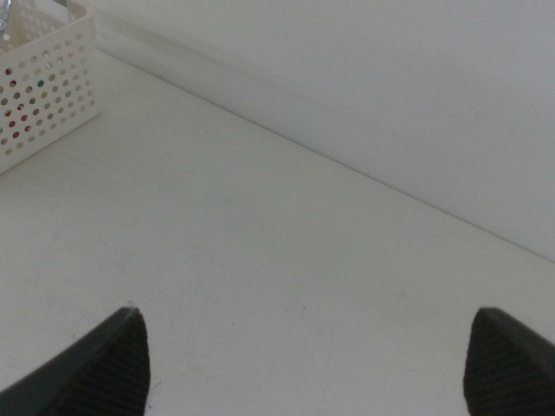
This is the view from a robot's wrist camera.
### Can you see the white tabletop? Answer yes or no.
yes

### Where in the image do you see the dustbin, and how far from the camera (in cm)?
(15, 110), 58.0 cm

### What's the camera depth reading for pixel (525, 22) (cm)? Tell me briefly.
The depth is 45.4 cm.

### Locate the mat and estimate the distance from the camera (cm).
I can't tell, because I don't see any mat.

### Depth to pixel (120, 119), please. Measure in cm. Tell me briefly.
70.5 cm, roughly.

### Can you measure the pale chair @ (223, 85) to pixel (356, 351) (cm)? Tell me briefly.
No pale chair in view, so I can't say.

